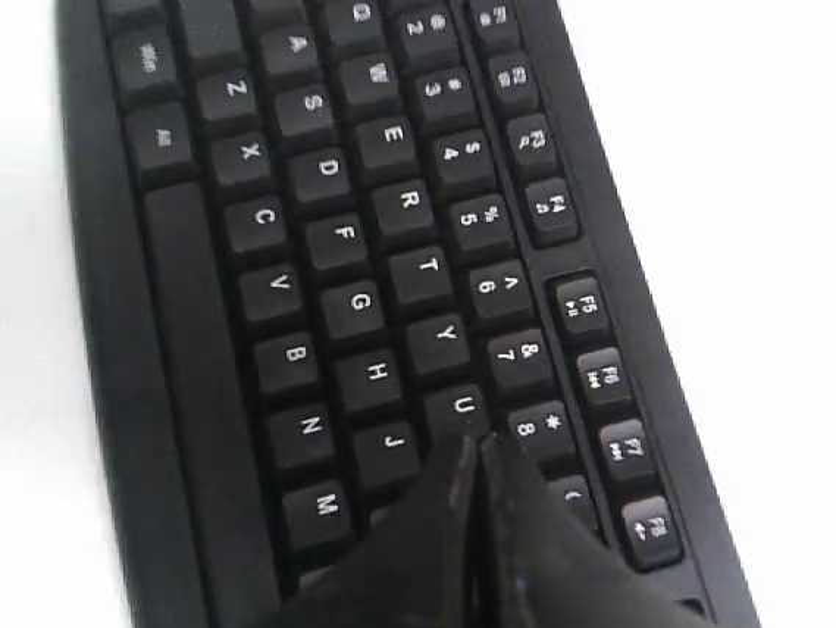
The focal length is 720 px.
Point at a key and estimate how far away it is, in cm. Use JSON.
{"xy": [157, 131], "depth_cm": 19.5}
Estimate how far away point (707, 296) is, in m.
0.21
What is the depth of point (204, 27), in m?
0.20
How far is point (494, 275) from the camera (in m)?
0.19
